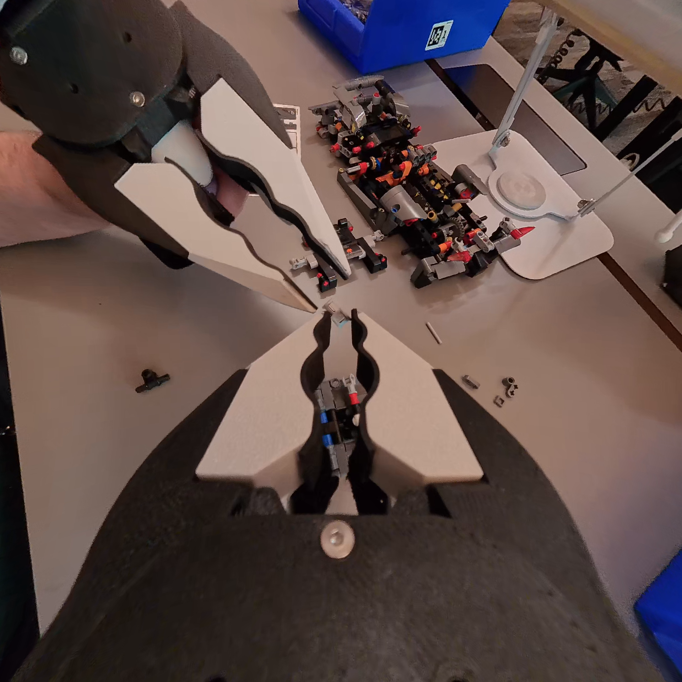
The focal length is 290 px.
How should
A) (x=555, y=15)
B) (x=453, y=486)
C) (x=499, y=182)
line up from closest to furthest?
(x=453, y=486) < (x=555, y=15) < (x=499, y=182)

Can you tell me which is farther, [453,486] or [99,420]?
[99,420]

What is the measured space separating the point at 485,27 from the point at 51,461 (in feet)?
2.562

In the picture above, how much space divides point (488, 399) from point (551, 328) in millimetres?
113

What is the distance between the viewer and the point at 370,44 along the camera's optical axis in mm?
384

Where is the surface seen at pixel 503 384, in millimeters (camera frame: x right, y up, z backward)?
(151, -41, -267)

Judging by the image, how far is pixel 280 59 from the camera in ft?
1.334

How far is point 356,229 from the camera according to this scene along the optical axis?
0.313m

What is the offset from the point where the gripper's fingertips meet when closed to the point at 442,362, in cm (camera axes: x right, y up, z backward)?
(9.4, -3.5, -11.5)

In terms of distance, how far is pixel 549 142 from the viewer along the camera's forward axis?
16.56 inches

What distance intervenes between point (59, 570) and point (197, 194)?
24.2 centimetres

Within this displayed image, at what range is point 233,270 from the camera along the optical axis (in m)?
0.138

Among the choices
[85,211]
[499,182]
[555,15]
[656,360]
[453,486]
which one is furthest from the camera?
[499,182]

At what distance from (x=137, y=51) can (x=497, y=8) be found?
23.88 inches

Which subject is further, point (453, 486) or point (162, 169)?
point (162, 169)

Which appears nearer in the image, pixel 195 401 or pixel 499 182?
pixel 195 401

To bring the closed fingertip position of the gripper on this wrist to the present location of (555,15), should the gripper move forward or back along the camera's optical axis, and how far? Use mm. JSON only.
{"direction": "forward", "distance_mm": 87}

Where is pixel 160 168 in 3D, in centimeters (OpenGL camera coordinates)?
(-8.1, 7.7, -12.7)

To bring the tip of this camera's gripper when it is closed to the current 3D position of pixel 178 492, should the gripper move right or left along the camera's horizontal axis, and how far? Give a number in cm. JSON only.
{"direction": "left", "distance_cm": 3.5}

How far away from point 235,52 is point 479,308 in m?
0.271

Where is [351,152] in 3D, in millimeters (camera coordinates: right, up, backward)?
(12, 217, -329)

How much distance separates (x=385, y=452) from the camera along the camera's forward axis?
2.70 inches

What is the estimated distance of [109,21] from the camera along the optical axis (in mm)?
115

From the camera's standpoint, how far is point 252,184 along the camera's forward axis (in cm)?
16.9

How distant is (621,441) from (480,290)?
18.5cm

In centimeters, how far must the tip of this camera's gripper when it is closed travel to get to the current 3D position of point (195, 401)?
15.1

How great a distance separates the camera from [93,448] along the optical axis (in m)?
0.205
